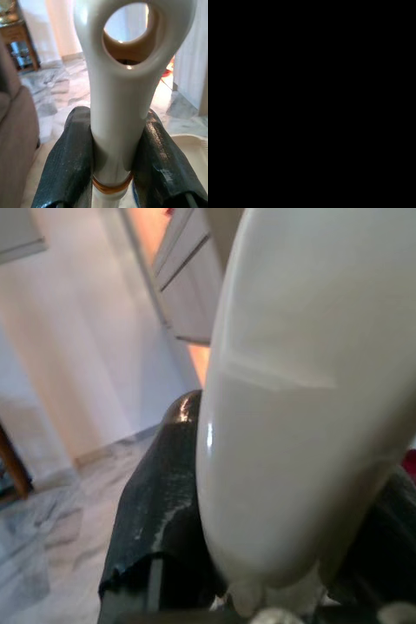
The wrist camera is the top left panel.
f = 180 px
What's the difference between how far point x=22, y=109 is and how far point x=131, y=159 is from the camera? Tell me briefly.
The range offset of point x=22, y=109 beyond point x=131, y=159 is 84.9 cm.

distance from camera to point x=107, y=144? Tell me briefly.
In camera coordinates, point x=107, y=144 has a depth of 6.7 cm.

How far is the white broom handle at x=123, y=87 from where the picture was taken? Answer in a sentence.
By my estimate, the white broom handle at x=123, y=87 is 5.9 cm from the camera.

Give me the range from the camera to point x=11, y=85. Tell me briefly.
Point x=11, y=85 has a depth from the camera of 90.4 cm.

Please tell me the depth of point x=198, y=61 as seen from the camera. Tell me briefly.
From the lens, point x=198, y=61 is about 111.1 cm away.

